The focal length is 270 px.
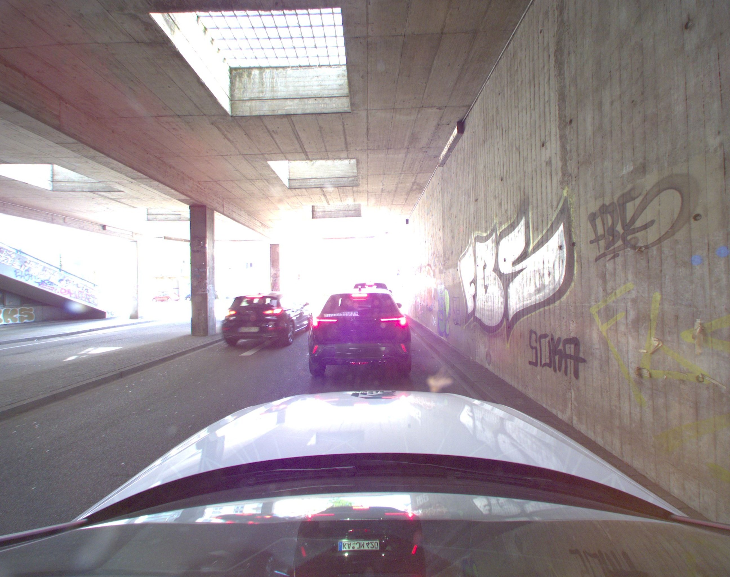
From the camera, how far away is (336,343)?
4.36 metres

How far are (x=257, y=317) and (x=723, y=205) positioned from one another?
7.25 meters

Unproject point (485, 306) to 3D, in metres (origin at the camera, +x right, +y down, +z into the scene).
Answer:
(2.03, 0.34, 4.80)

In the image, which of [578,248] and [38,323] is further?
[38,323]

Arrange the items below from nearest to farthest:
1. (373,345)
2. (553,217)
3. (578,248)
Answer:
(578,248), (553,217), (373,345)

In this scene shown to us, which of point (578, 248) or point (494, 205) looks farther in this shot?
point (494, 205)

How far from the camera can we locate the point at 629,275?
2.16 meters

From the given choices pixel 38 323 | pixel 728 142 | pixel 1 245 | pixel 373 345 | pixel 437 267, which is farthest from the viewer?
pixel 38 323

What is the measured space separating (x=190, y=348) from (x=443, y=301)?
260 inches

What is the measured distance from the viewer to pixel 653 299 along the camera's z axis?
1.97 meters

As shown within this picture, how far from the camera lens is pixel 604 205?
234 cm

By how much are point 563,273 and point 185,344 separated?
27.2 ft

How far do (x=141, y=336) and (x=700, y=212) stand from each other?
42.1 feet

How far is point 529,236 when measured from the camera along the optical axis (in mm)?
3419

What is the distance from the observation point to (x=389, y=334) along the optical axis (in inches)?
180

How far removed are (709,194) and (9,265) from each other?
19.7 meters

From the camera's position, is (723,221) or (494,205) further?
(494,205)

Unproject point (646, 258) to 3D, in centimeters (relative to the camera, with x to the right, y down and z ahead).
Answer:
(204, -21, 201)

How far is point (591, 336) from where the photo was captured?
2536mm

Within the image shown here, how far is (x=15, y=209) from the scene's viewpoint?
10.3 m

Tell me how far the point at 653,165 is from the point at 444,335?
589 cm

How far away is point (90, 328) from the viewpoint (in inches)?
479

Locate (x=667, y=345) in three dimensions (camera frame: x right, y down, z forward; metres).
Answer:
(2.06, 0.40, 1.89)
